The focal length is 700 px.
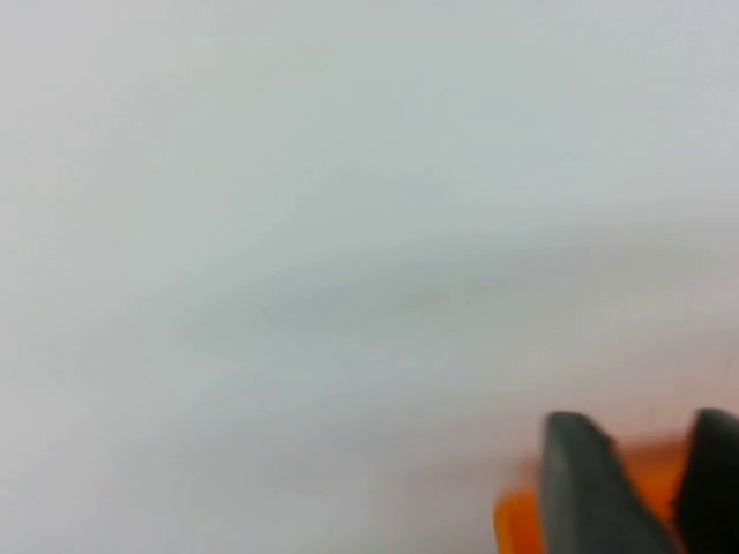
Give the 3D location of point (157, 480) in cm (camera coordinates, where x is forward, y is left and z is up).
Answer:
(36.0, 10.6, -10.0)

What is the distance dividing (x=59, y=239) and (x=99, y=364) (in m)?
0.066

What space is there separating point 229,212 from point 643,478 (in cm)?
22.3

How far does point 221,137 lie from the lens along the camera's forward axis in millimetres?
272

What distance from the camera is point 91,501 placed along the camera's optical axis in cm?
37.1

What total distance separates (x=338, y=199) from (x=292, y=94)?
4.5cm

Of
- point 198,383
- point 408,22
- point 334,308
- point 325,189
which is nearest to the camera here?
point 408,22

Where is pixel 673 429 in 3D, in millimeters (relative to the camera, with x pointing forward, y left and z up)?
(327, -143, -67)

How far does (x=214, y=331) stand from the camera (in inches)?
12.53

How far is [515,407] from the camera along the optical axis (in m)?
0.326

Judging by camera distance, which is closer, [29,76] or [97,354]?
[29,76]

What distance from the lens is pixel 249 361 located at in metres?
0.325

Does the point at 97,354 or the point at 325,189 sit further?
the point at 97,354

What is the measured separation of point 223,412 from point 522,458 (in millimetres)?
147

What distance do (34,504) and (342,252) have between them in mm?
229

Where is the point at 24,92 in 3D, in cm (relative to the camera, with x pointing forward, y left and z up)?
(26.9, 13.0, 7.4)

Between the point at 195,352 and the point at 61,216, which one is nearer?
the point at 61,216

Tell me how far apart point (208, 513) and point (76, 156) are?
0.646ft

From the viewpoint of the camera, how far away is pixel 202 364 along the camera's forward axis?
0.327 metres

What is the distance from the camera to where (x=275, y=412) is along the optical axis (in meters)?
0.337

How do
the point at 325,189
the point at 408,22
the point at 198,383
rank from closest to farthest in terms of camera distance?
1. the point at 408,22
2. the point at 325,189
3. the point at 198,383

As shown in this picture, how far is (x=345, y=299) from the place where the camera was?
304 mm

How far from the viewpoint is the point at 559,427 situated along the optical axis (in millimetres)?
108
